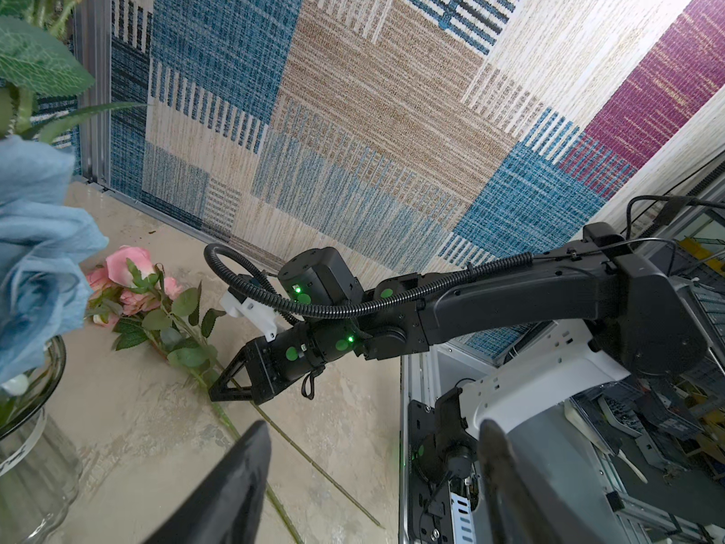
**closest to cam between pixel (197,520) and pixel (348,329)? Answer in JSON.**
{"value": "pixel (197,520)"}

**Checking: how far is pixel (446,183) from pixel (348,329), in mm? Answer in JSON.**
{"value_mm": 350}

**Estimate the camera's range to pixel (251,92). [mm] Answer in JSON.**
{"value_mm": 526}

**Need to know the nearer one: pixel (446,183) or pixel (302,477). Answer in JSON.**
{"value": "pixel (302,477)"}

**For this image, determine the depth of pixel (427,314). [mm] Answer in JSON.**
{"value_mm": 290}

